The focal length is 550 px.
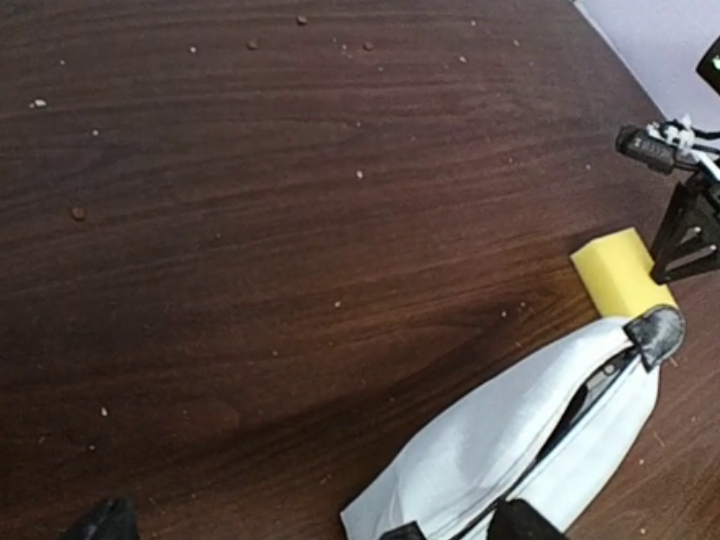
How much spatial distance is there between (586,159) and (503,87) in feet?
0.380

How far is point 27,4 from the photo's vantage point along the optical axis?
1.284ft

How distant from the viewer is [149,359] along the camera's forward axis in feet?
0.978

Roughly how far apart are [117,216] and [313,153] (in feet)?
0.513

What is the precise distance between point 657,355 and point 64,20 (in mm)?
515

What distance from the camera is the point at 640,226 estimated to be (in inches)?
20.48

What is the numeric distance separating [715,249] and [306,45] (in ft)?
1.310

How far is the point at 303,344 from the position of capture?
337 mm

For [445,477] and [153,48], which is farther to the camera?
[153,48]

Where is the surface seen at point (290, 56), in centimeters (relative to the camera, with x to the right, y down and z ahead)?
(-5.9, -18.8, 45.9)

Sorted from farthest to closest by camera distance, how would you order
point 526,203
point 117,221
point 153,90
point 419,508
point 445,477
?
1. point 526,203
2. point 153,90
3. point 117,221
4. point 445,477
5. point 419,508

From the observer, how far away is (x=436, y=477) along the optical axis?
23.2cm

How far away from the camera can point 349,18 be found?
51.8 cm

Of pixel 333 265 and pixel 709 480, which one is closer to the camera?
pixel 333 265

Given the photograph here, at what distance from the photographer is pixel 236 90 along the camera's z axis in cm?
41.8

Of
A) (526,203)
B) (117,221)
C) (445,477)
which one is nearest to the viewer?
(445,477)

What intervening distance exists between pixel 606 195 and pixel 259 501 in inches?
17.21

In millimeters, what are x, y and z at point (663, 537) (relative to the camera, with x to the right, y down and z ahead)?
(242, 210, 358)

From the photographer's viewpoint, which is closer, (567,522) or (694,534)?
(567,522)

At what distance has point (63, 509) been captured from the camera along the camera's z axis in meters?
0.242

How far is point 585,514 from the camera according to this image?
345 mm

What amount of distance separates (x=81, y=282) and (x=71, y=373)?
58 mm

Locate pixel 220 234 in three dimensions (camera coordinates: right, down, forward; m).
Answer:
(-0.091, -0.023, 0.352)
